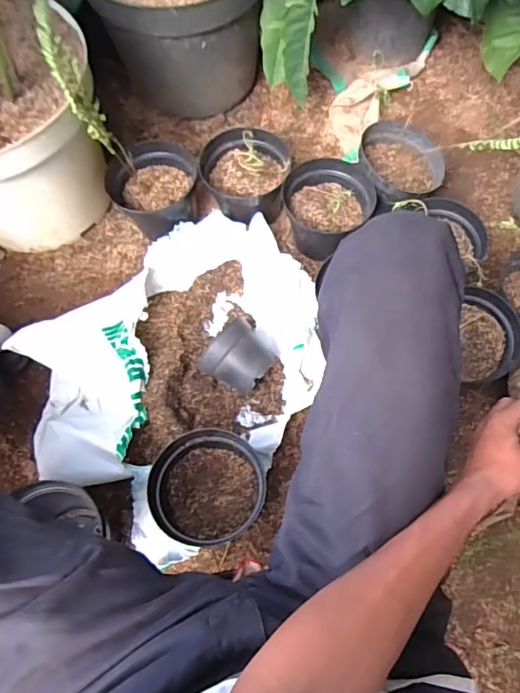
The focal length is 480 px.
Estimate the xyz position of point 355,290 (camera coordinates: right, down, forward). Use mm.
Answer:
(83, -46, 414)

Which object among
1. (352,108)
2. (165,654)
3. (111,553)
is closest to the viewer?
(165,654)

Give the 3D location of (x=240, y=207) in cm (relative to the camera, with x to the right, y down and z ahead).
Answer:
(-3.3, -26.1, 96.0)

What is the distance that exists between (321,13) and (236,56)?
0.339m

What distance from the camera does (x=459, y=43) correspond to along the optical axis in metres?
1.209

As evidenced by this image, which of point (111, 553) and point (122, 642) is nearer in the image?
point (122, 642)

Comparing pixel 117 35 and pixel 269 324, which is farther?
pixel 117 35

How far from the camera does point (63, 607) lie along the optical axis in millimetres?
413

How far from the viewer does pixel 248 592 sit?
1.409 feet

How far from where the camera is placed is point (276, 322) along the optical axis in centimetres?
91.8

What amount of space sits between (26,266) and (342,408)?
0.803 meters

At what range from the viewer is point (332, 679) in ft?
0.955

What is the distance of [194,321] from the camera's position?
0.924 metres

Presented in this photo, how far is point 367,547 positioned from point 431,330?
0.637 feet

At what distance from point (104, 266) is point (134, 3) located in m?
0.441

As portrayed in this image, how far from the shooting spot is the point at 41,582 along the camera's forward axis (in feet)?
1.421

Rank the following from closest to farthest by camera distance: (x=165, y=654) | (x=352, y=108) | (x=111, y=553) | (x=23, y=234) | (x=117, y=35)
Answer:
(x=165, y=654) → (x=111, y=553) → (x=23, y=234) → (x=117, y=35) → (x=352, y=108)

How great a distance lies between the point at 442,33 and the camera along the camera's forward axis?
3.993 feet

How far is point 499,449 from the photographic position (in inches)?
17.08

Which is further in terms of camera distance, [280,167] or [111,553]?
[280,167]

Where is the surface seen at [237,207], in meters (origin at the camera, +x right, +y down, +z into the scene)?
(-0.039, -0.261, 0.960)

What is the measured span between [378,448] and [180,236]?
2.207 ft

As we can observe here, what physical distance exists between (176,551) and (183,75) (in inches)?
35.91
